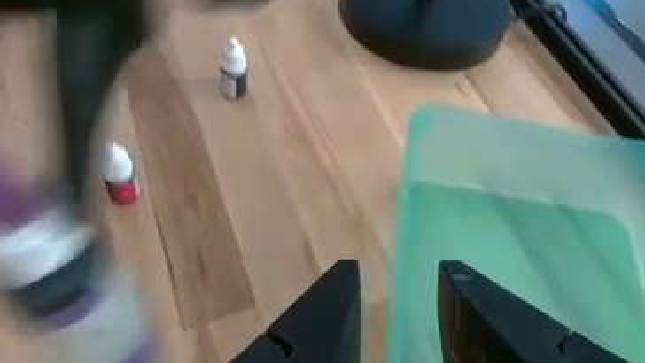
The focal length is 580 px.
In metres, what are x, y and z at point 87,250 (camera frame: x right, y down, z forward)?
(-0.072, 0.021, 0.181)

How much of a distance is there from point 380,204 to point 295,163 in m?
0.066

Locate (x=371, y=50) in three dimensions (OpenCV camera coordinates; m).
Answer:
(0.042, -0.110, 0.483)

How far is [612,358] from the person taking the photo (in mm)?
66

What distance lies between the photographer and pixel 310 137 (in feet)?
1.383

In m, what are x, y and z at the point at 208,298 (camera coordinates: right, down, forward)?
(-0.066, 0.068, 0.338)

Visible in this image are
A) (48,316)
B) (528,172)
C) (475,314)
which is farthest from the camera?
(528,172)

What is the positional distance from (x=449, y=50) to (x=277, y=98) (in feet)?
0.476

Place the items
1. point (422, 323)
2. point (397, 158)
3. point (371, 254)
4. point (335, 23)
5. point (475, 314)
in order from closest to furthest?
point (475, 314) → point (422, 323) → point (371, 254) → point (397, 158) → point (335, 23)

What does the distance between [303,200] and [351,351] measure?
30.4 cm

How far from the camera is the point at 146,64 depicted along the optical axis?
1.466ft

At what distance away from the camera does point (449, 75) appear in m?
0.479

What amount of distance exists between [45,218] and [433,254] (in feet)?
0.846

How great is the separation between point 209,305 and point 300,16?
0.275 m

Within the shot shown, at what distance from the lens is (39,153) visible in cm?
38.8

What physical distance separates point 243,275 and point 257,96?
151 millimetres

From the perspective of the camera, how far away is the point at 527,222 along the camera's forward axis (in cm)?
39.5

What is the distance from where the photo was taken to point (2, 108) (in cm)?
40.7

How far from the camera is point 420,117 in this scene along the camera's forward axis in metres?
0.355

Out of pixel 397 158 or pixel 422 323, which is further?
pixel 397 158

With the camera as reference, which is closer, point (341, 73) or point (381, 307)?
point (381, 307)

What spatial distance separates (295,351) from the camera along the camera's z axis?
0.230 feet

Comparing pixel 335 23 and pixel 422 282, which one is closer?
pixel 422 282
